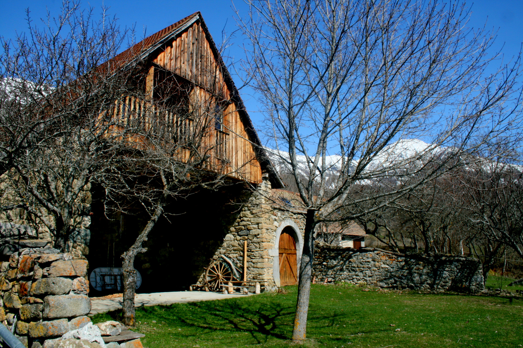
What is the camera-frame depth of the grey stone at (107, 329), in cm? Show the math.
Edges: (94, 324), (122, 324)
Physical size across the view ≈ 32.4 cm
Size in the image = 122 - 94 = 28 px
Focal length ≈ 330 px
Depth = focal length * physical size / size in the image = 330 * 32.4 / 28 = 381.9 cm
